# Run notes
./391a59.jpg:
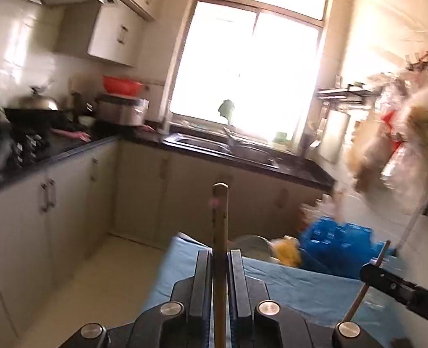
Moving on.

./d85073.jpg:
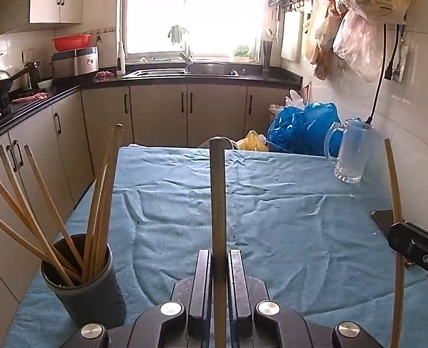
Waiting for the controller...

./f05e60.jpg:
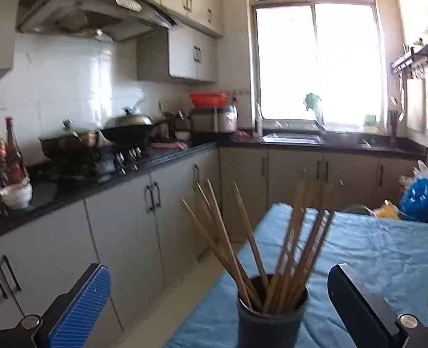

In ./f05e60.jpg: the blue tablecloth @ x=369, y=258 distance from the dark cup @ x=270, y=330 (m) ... 0.4
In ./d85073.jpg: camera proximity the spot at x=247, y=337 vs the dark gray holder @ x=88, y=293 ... spot at x=247, y=337
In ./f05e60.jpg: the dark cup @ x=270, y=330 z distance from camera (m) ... 0.2
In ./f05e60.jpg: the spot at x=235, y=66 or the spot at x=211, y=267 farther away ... spot at x=235, y=66
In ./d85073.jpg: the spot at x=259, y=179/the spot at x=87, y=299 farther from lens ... spot at x=259, y=179
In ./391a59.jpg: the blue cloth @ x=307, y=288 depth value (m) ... 0.6
